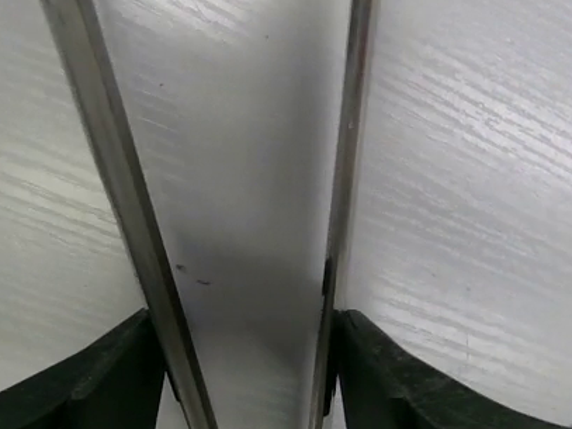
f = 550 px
Along the camera's viewing axis, the spot at <479, 124> is 0.138 m out.
The estimated distance from the spot at <210, 294> to the spot at <479, 124> is 0.081 m.
From the lens, the spot at <568, 369> is about 0.156 m away.
The camera sees the spot at <499, 186> at a depth of 0.142 m.
